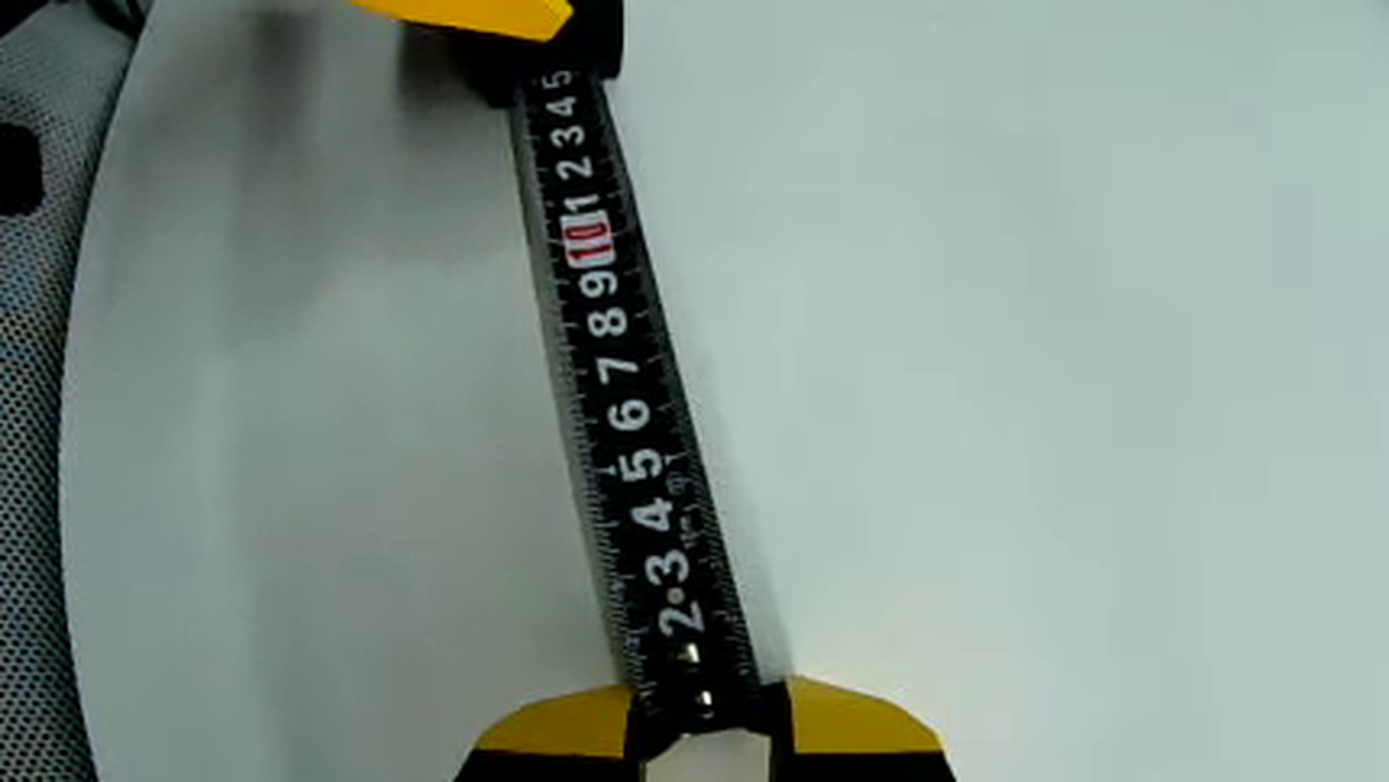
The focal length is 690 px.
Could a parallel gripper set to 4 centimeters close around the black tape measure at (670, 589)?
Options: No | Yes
Yes
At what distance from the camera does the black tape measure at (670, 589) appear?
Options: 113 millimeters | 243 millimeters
113 millimeters
